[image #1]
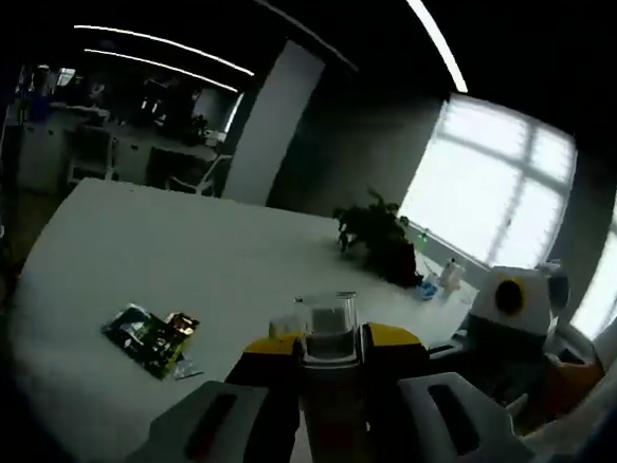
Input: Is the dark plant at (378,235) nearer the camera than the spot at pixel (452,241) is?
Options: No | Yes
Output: Yes
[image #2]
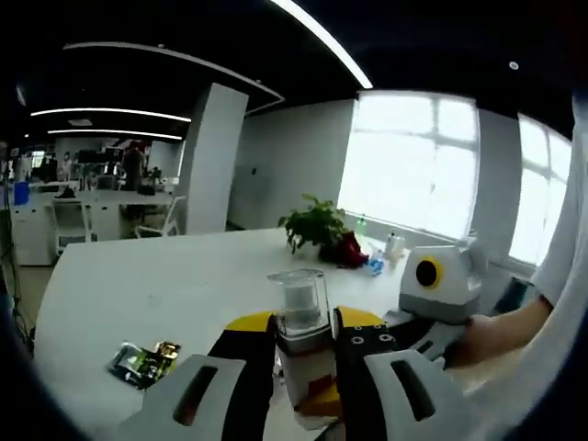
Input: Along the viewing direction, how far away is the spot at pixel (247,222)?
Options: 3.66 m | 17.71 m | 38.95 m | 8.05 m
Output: 3.66 m
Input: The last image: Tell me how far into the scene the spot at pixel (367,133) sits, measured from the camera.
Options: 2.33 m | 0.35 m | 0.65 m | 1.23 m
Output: 2.33 m
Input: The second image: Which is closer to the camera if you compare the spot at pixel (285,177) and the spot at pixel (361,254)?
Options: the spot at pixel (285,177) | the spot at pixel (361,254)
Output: the spot at pixel (361,254)
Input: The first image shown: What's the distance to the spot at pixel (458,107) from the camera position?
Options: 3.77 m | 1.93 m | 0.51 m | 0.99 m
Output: 1.93 m
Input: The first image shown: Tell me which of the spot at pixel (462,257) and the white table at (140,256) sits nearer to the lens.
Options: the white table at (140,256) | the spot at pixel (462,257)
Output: the white table at (140,256)
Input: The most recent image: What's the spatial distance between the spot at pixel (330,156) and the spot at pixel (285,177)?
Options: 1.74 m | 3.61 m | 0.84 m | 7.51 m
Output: 0.84 m
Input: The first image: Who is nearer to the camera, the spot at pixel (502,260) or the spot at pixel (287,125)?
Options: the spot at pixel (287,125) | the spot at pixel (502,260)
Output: the spot at pixel (502,260)
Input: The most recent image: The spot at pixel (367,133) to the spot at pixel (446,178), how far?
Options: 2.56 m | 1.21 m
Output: 1.21 m
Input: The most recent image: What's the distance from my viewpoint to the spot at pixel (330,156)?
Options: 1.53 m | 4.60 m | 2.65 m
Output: 2.65 m
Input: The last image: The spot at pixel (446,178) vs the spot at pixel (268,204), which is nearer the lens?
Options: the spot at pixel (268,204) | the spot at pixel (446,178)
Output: the spot at pixel (446,178)
